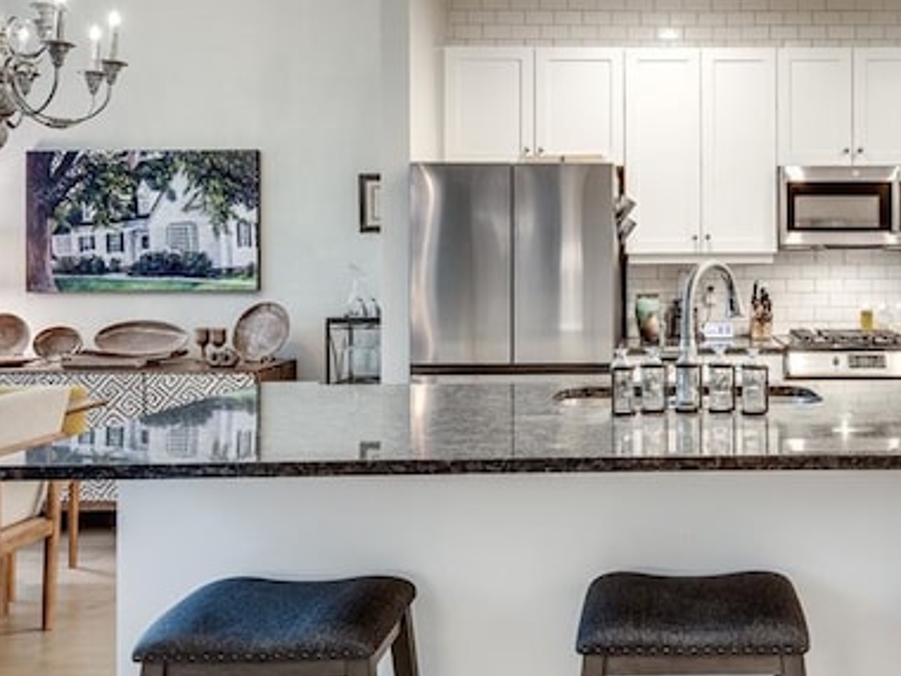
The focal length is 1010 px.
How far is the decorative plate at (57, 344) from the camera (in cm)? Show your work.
Edges: (31, 346), (82, 338)
Real size ≈ 28.0 cm
Size in pixels = √((82 - 31)² + (346 - 338)²) = 52 px
Distance = focal length · real size / size in pixels = 1010 · 28.0 / 52 = 543.8 cm
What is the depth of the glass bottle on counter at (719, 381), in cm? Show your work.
Edges: (718, 351), (720, 412)
Real size ≈ 15.2 cm
Size in pixels = √((720 - 718)² + (412 - 351)²) = 61 px
Distance = focal length · real size / size in pixels = 1010 · 15.2 / 61 = 251.7 cm
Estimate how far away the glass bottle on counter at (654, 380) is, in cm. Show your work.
Edges: (652, 347), (653, 412)
Real size ≈ 15.8 cm
Size in pixels = √((653 - 652)² + (412 - 347)²) = 65 px
Distance = focal length · real size / size in pixels = 1010 · 15.8 / 65 = 245.5 cm
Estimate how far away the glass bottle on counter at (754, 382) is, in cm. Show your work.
Edges: (753, 357), (754, 415)
Real size ≈ 13.6 cm
Size in pixels = √((754 - 753)² + (415 - 357)²) = 58 px
Distance = focal length · real size / size in pixels = 1010 · 13.6 / 58 = 236.8 cm
